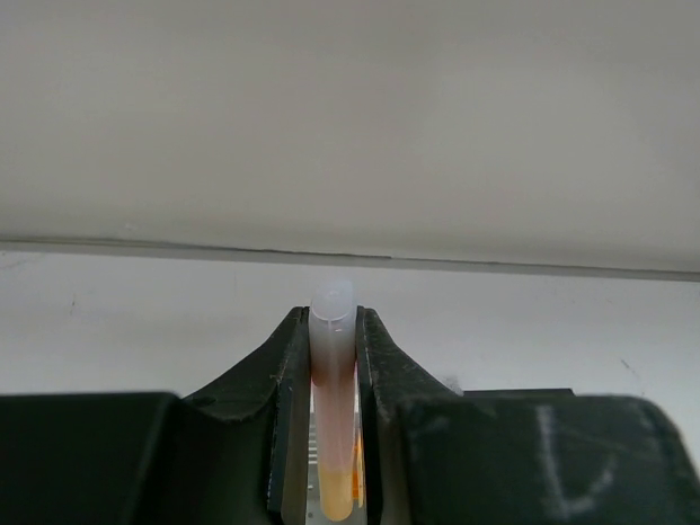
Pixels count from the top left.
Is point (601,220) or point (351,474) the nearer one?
Point (351,474).
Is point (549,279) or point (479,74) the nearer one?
Point (479,74).
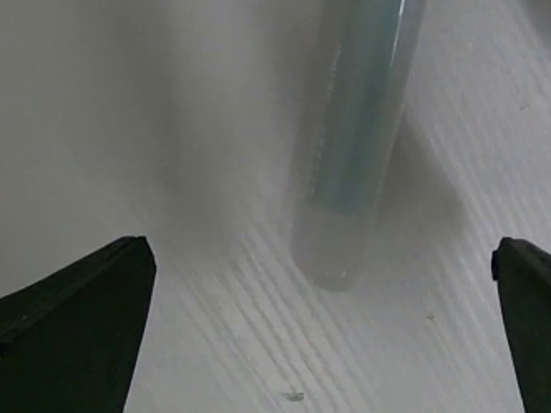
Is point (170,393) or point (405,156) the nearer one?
Point (405,156).
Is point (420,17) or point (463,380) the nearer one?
Point (420,17).
